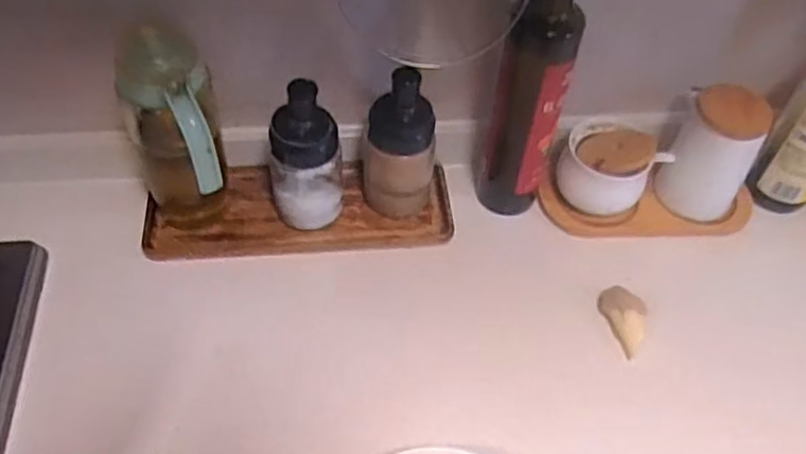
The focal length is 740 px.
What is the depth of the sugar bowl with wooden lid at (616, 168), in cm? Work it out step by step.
Edge pixels: (645, 131), (575, 209)
Real size ≈ 10.2 cm
Apparent size = √((645 - 575)² + (209 - 131)²) = 105 px
Distance = focal length · real size / apparent size = 740 · 10.2 / 105 = 71.9 cm
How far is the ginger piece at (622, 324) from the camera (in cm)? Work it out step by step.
Edge pixels: (601, 291), (637, 352)
Real size ≈ 6.3 cm
Apparent size = √((637 - 601)² + (352 - 291)²) = 71 px
Distance = focal length · real size / apparent size = 740 · 6.3 / 71 = 65.7 cm
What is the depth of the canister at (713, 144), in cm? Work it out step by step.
Edge pixels: (745, 87), (681, 216)
Real size ≈ 13.8 cm
Apparent size = √((745 - 681)² + (216 - 87)²) = 144 px
Distance = focal length · real size / apparent size = 740 · 13.8 / 144 = 70.9 cm
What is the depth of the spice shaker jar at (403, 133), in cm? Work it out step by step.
Edge pixels: (398, 67), (398, 218)
Real size ≈ 13.7 cm
Apparent size = 218 - 67 = 151 px
Distance = focal length · real size / apparent size = 740 · 13.7 / 151 = 67.1 cm
